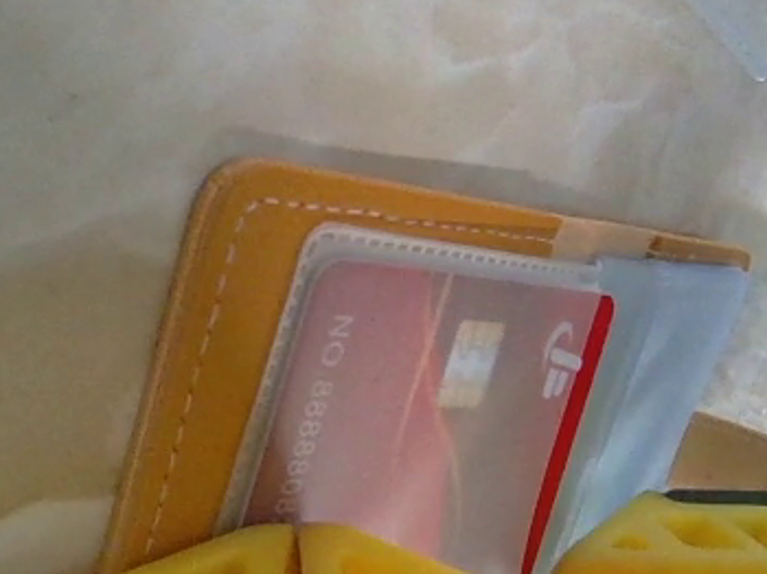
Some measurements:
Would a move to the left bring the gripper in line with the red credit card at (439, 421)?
no
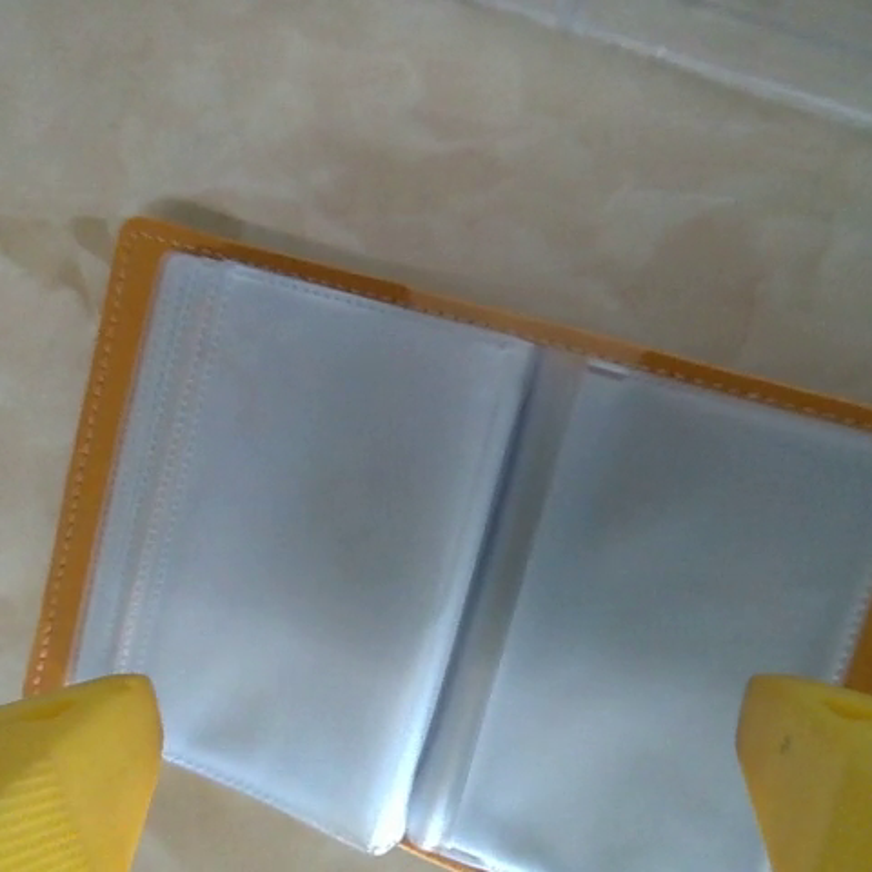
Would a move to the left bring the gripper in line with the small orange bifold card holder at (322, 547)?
yes
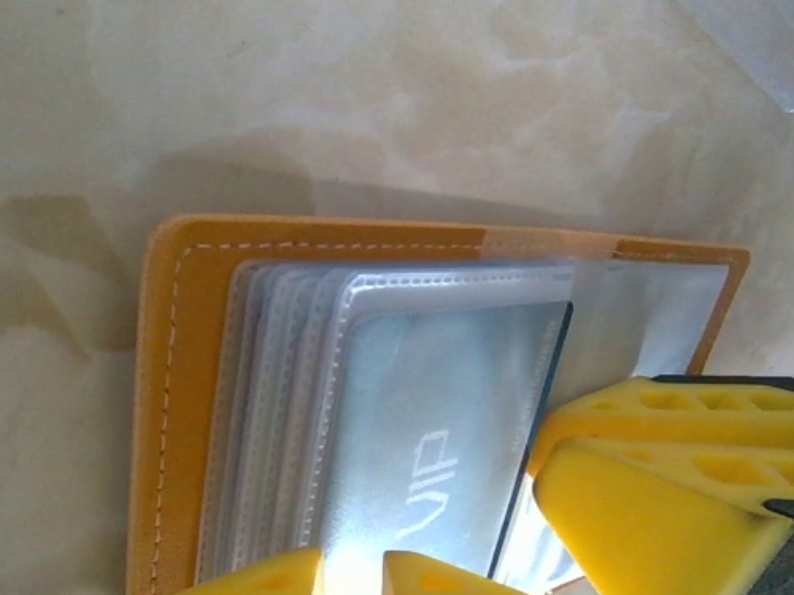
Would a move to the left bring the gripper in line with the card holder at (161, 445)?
yes
